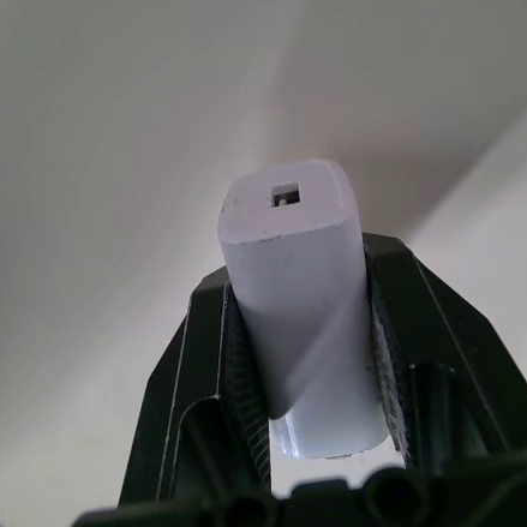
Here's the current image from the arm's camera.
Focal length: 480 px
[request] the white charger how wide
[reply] 2.0 cm
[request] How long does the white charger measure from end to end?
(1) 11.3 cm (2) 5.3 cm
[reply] (2)
